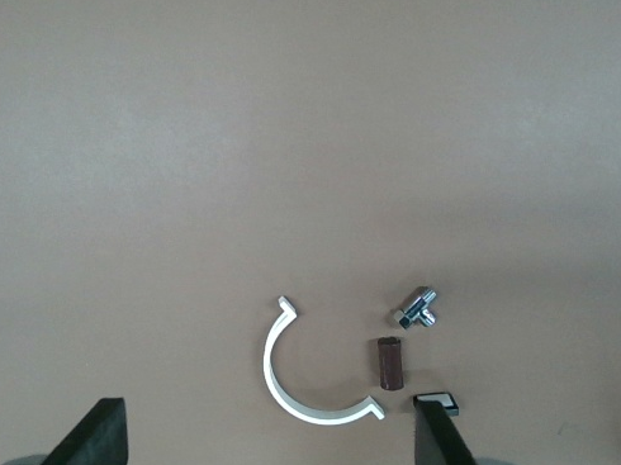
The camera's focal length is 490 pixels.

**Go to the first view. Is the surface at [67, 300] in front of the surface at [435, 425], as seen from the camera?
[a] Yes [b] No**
[b] No

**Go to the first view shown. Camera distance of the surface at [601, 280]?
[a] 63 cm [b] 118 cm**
[a] 63 cm

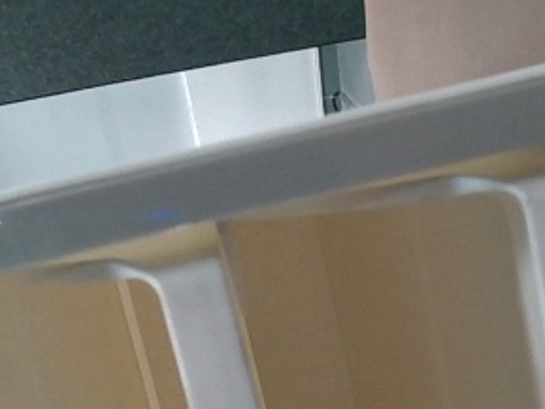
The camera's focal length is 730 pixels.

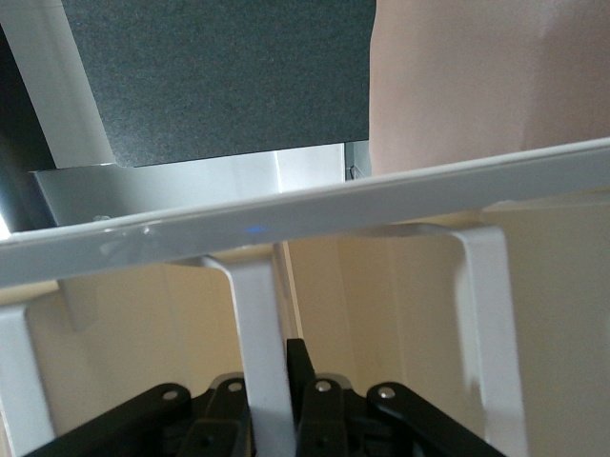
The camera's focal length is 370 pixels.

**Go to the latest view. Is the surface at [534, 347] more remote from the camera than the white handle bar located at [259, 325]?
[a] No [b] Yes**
[b] Yes

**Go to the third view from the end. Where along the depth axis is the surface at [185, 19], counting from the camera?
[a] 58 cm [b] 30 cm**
[a] 58 cm

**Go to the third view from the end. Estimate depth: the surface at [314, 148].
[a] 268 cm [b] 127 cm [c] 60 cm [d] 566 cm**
[c] 60 cm

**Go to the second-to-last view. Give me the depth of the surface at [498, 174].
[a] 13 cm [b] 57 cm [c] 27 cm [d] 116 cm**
[a] 13 cm

